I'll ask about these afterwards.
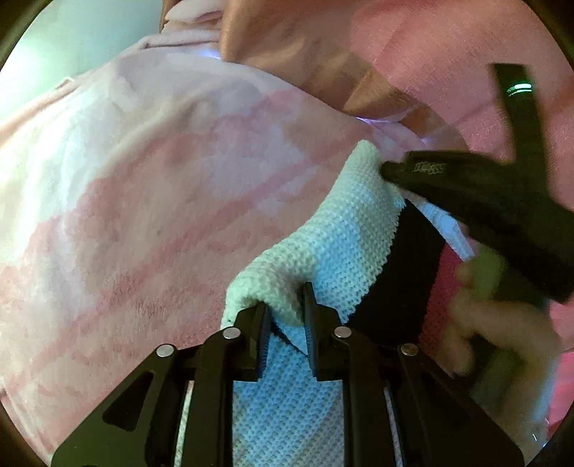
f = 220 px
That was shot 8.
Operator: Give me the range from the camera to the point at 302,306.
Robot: Roughly 10.5 centimeters.
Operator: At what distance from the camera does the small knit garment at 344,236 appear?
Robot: Roughly 12.4 centimeters.
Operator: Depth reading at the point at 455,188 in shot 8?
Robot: Roughly 7.5 centimeters.
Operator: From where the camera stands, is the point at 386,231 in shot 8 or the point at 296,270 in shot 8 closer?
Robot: The point at 296,270 in shot 8.
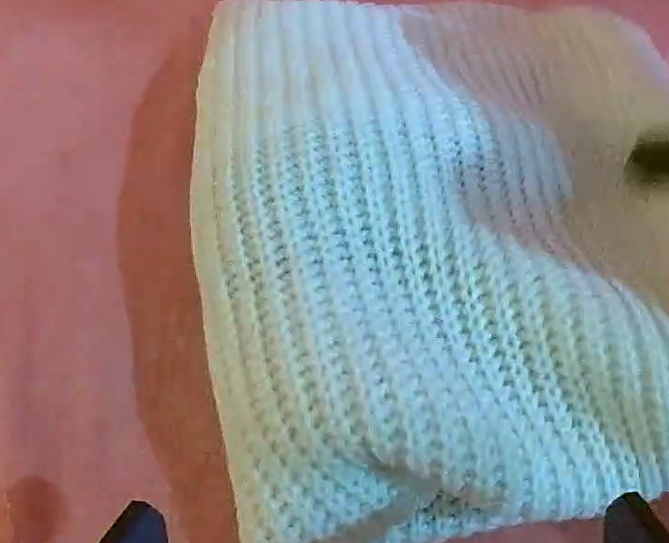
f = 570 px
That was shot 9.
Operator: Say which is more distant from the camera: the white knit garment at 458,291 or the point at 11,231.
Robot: The point at 11,231.
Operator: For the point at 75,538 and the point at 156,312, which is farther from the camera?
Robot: The point at 156,312.
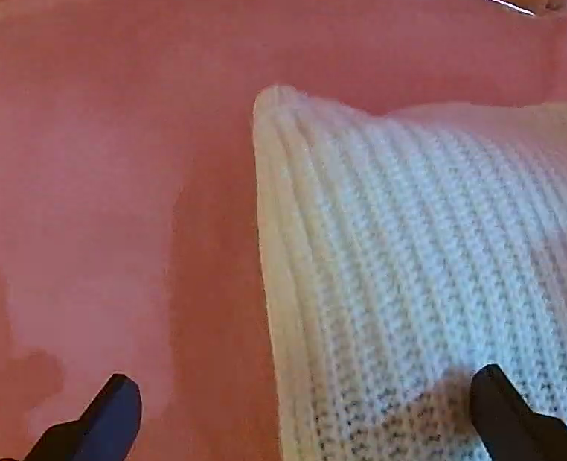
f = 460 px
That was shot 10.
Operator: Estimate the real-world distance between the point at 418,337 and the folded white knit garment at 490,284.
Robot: Roughly 2.9 centimeters.
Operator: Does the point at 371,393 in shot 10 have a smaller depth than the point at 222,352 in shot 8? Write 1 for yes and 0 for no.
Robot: 0
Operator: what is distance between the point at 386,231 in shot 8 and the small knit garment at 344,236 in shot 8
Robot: Roughly 4.4 centimeters.
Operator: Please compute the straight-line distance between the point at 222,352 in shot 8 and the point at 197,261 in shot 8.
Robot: Roughly 5.8 centimeters.
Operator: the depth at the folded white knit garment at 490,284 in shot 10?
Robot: Roughly 12.9 centimeters.
